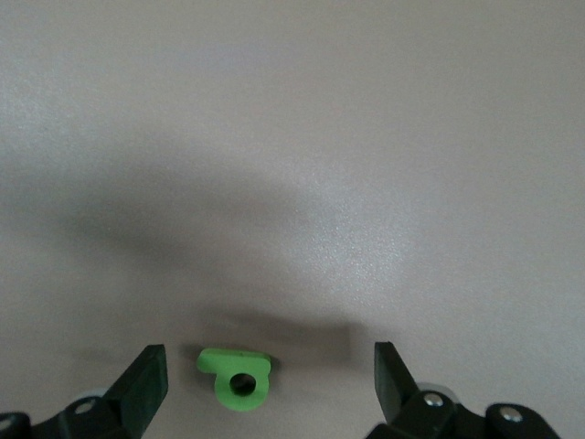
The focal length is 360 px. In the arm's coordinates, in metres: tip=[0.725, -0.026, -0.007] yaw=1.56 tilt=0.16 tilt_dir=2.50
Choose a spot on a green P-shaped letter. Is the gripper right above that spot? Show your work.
Green P-shaped letter: at (242, 370)
Going straight down, the gripper lands at: (271, 349)
Error right in the image ≈ -0.013 m
Error up in the image ≈ -0.006 m
Image right, in the arm's axes = (cos(yaw), sin(yaw)) = (cos(1.56), sin(1.56)) = (0.011, 1.000)
Image up, in the arm's axes = (-sin(yaw), cos(yaw)) = (-1.000, 0.011)
Move = error right × image right + error up × image up = -0.013 × (0.011, 1.000) + (-0.006) × (-1.000, 0.011) = (0.006, -0.013) m
Goal = tip + move = (0.725, -0.026) + (0.006, -0.013) = (0.731, -0.039) m
Length of the move = √(0.006² + (-0.013)²) = 0.014 m
Lined up (within 0.02 m)? 0.014 < 0.02, so yes
